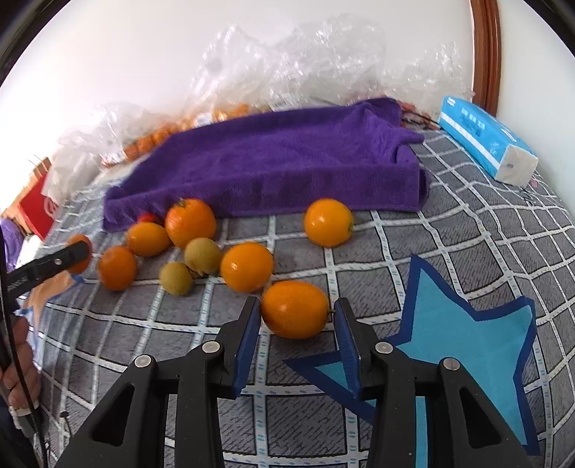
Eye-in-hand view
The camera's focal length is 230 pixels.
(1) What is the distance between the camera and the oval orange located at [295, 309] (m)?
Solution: 0.104 m.
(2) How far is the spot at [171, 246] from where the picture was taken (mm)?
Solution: Looks like 190 mm.
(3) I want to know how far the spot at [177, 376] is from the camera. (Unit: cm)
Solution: Close to 6.2 cm.
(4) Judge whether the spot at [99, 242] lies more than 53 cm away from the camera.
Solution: Nope
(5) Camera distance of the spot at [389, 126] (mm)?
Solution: The spot at [389, 126] sits about 229 mm away.
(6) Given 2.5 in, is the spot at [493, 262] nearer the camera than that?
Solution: Nope
